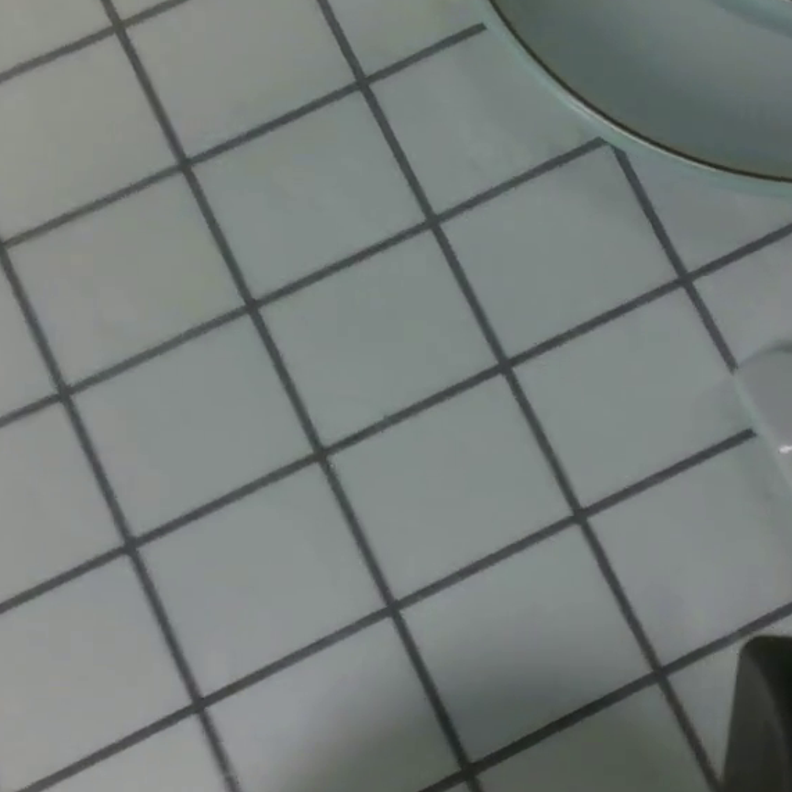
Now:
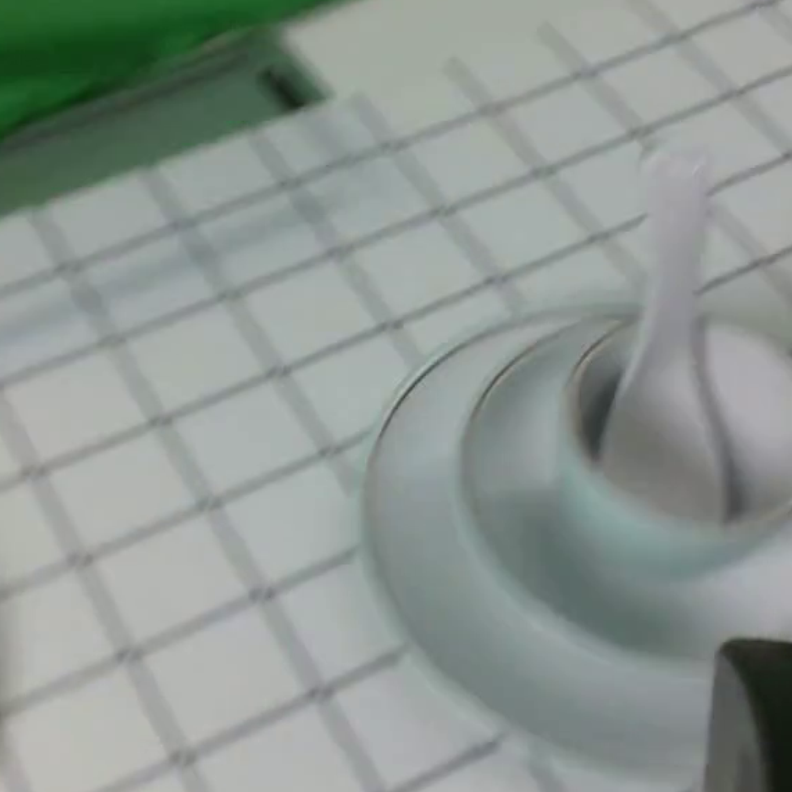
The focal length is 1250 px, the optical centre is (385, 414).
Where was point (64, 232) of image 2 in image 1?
out of view
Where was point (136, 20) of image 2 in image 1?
out of view
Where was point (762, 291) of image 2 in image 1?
out of view
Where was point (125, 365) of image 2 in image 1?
out of view
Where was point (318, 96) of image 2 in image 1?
out of view
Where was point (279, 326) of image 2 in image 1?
out of view
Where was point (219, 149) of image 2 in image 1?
out of view
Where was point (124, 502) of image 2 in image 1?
out of view
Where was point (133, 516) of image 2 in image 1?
out of view
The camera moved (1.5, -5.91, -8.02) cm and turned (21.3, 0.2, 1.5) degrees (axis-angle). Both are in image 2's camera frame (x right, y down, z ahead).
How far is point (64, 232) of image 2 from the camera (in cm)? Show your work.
Same point in image 1: out of view, so can't triangulate
Estimated depth ≈ 48.7 cm
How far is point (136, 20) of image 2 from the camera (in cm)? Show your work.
Same point in image 1: out of view, so can't triangulate
Estimated depth ≈ 50.8 cm
